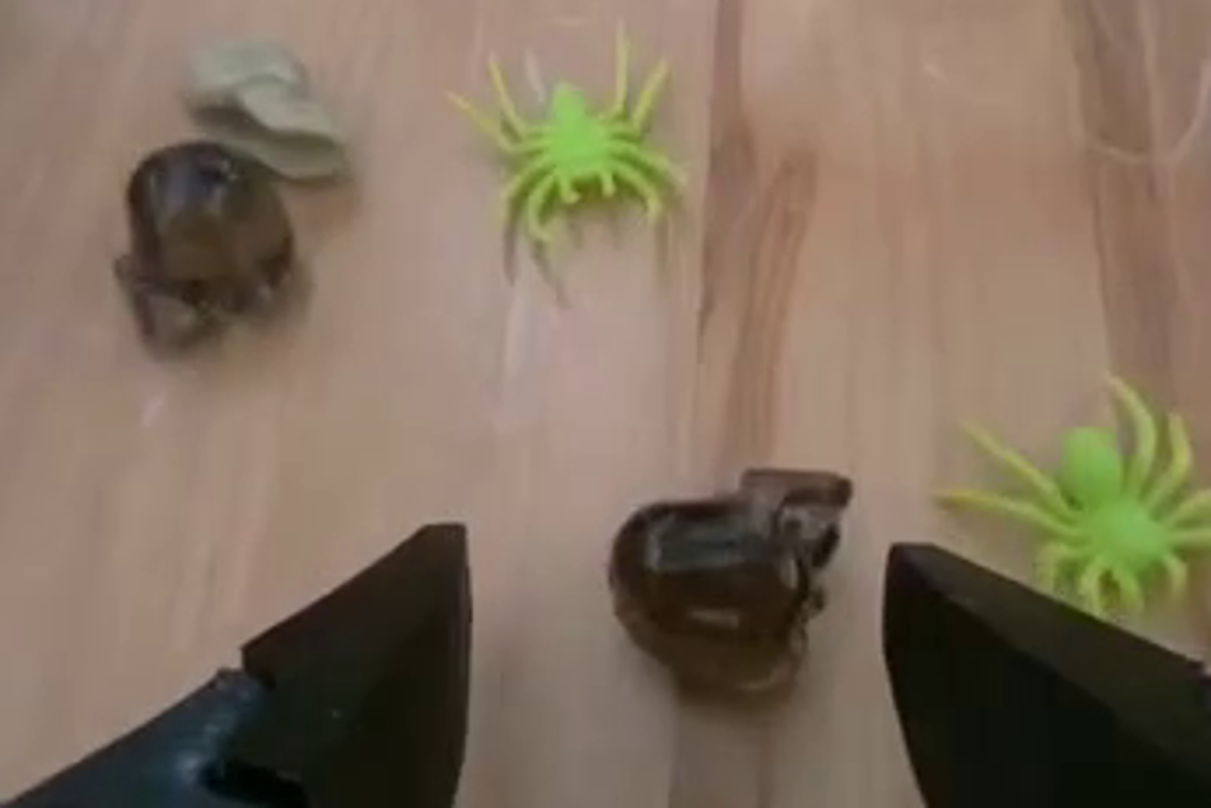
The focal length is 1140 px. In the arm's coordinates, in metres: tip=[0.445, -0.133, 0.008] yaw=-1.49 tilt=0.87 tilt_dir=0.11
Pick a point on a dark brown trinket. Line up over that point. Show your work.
Dark brown trinket: at (729, 585)
Where the gripper would land: (670, 594)
Offset right in the picture ~ 0.006 m
Offset up in the picture ~ -0.001 m
Picture right, in the arm's axes = (cos(yaw), sin(yaw)) = (cos(-1.49), sin(-1.49)) = (0.081, -0.997)
Picture up, in the arm's axes = (-sin(yaw), cos(yaw)) = (0.997, 0.081)
Move = offset right * picture right + offset up * picture up = 0.006 * (0.081, -0.997) + (-0.001) * (0.997, 0.081) = (-0.001, -0.006) m
Goal = tip + move = (0.445, -0.133) + (-0.001, -0.006) = (0.444, -0.139) m
Length of the move = sqrt((-0.001)**2 + (-0.006)**2) = 0.006 m
Lined up already (within 0.02 m)? 0.006 < 0.02, so yes
